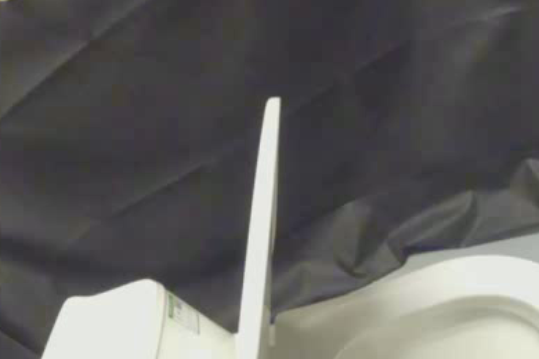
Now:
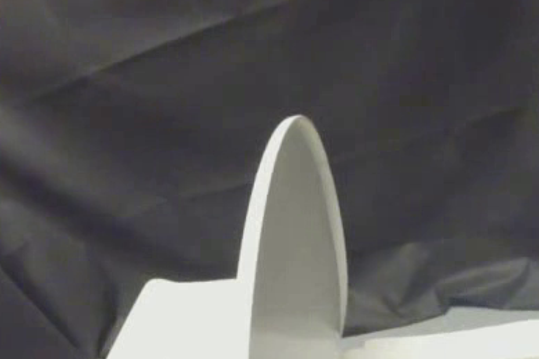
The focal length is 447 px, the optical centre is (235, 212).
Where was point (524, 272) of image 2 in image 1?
[472, 205]
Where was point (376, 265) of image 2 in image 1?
[322, 232]
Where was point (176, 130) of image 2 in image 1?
[80, 155]
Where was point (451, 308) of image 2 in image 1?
[408, 257]
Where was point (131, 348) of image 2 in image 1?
out of view
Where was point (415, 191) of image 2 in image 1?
[327, 154]
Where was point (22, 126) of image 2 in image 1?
out of view
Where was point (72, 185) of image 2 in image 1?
[14, 227]
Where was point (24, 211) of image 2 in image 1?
out of view
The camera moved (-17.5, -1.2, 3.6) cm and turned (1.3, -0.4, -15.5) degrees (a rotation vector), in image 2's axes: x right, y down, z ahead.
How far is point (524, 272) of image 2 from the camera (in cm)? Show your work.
Match in image 1: (472, 205)
Lens distortion: too large to triangulate
Depth ≈ 104.8 cm
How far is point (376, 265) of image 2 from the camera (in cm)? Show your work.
Match in image 1: (322, 232)
Lens distortion: too large to triangulate
Depth ≈ 121.4 cm
